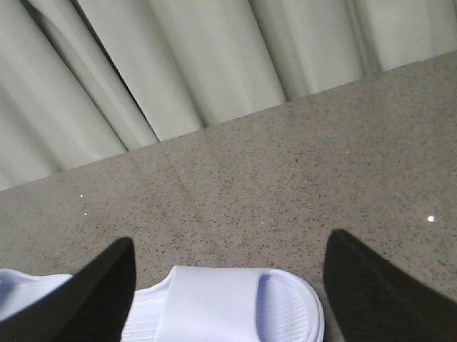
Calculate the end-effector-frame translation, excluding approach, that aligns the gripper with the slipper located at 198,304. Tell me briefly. 1.0 in left and 5.2 in down, roughly.
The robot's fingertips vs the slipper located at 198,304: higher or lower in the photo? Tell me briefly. In the photo, the robot's fingertips appear higher than the slipper located at 198,304.
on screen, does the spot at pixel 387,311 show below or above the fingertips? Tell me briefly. In the photo, the spot at pixel 387,311 is below the fingertips.
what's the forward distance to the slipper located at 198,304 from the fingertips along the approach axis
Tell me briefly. Around 4.9 in to go.
